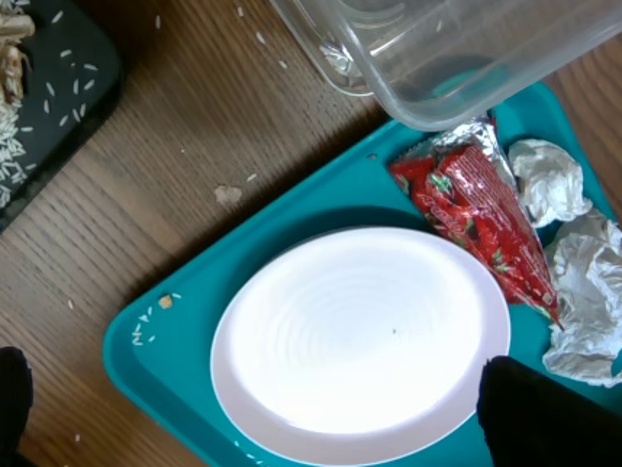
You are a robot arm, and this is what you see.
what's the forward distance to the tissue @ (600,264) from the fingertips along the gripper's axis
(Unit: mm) 143 mm
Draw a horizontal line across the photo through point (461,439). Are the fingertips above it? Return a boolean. true
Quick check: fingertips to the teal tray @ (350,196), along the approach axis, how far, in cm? 17.4 cm
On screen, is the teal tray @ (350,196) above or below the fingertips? above
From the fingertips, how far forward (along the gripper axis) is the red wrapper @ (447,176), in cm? 15.3 cm
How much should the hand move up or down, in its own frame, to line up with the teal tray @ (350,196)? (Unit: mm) down 41 mm
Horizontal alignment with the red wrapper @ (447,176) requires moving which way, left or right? right
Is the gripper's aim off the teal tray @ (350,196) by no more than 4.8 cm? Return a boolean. false
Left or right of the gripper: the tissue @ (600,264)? right
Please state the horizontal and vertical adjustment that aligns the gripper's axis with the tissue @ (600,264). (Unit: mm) right 187 mm; down 67 mm
